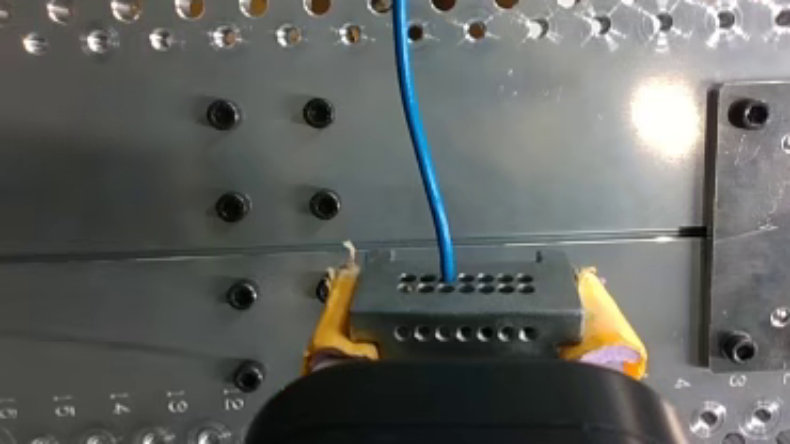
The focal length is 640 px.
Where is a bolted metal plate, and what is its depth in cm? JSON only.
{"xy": [784, 163], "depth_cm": 21.4}
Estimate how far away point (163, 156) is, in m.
0.21
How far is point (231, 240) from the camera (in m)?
0.22
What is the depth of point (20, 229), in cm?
21.6
